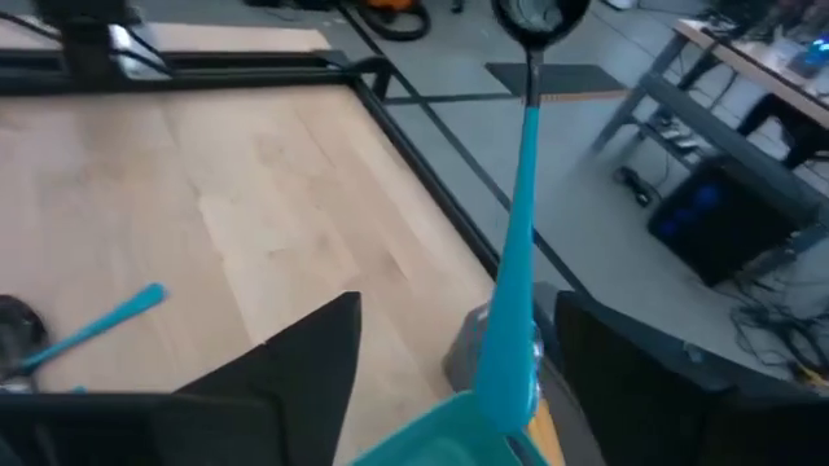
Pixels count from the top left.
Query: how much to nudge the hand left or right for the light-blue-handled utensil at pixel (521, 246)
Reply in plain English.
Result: 25 millimeters right, more or less.
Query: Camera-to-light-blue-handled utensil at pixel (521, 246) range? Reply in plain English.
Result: It's roughly 143 millimeters from the lens.
